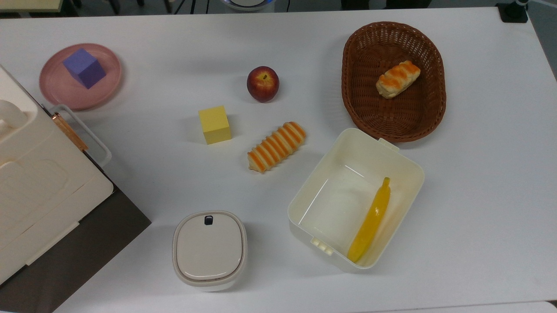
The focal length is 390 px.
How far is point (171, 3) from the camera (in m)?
0.673
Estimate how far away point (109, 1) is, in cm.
65.5
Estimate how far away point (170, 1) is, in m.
0.667
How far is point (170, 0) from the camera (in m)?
0.665
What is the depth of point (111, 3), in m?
0.660
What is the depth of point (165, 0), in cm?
66.1
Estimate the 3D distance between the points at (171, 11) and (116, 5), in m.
0.092
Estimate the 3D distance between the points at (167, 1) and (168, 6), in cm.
1.2
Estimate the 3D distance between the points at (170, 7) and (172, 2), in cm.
1.2
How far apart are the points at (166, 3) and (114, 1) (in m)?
0.087
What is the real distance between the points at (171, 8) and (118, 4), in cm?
9.3
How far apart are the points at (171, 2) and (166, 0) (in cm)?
1.1
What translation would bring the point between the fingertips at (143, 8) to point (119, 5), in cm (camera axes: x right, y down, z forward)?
-4.2, -0.4, -0.3
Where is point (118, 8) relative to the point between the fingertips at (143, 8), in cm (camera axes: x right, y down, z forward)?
-4.1, 0.2, -1.0
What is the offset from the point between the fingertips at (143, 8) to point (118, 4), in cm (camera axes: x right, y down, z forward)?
-4.2, -0.5, -1.0
